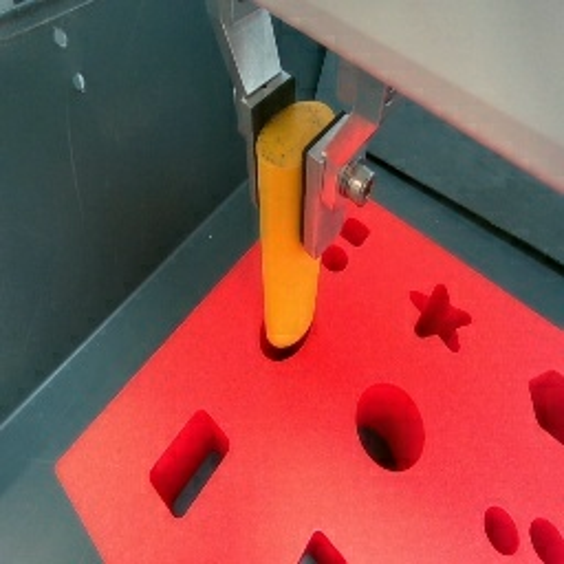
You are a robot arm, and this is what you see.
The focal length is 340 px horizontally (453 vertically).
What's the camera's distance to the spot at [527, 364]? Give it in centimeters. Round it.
Approximately 20 cm.

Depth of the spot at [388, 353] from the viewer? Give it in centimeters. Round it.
Estimated at 20 cm.

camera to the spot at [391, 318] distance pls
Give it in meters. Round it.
Roughly 0.21 m.

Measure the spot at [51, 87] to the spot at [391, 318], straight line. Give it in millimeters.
228 mm or so.

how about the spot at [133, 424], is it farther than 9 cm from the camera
yes

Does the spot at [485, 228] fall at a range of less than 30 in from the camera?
yes

